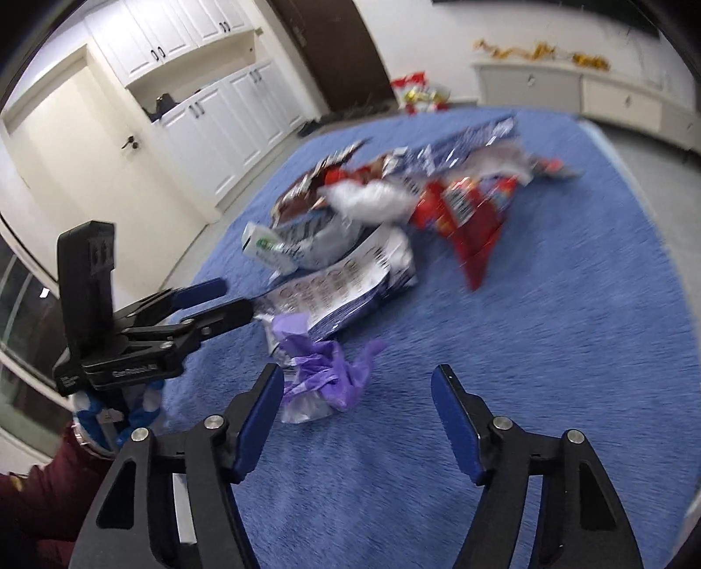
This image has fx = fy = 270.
The spot at pixel [244, 279] lies at roughly 29.7 cm from the camera.
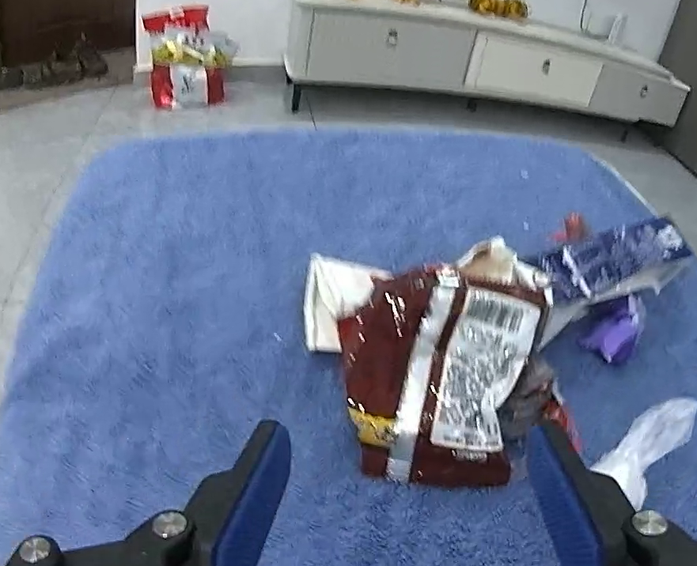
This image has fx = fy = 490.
The spot at pixel [271, 446] lies at roughly 10.5 cm from the camera.
